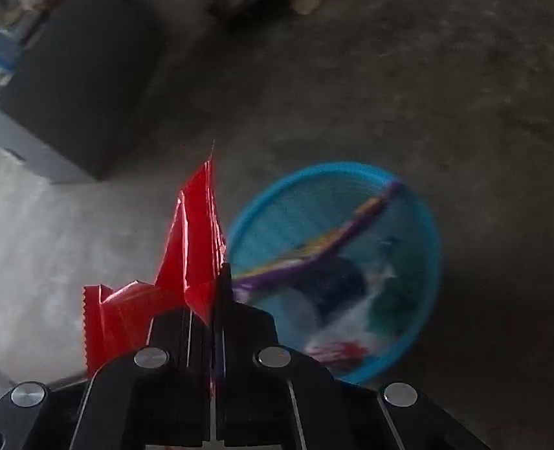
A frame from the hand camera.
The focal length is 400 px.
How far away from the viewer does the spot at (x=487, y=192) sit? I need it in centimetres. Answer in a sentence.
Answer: Seen from the camera, the spot at (x=487, y=192) lies at a depth of 56.2 centimetres.
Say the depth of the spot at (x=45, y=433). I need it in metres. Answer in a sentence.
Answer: The spot at (x=45, y=433) has a depth from the camera of 0.059 metres.
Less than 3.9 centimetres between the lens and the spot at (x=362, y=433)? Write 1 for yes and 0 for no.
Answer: 0
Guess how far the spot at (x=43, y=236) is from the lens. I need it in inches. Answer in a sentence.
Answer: From the viewpoint of this photo, the spot at (x=43, y=236) is 43.2 inches away.
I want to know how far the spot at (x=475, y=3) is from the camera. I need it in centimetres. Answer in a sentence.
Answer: Relative to the camera, the spot at (x=475, y=3) sits at a depth of 71.3 centimetres.
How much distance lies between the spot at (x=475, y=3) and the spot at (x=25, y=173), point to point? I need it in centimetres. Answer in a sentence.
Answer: Measured in 3D, the distance from the spot at (x=475, y=3) to the spot at (x=25, y=173) is 167.3 centimetres.
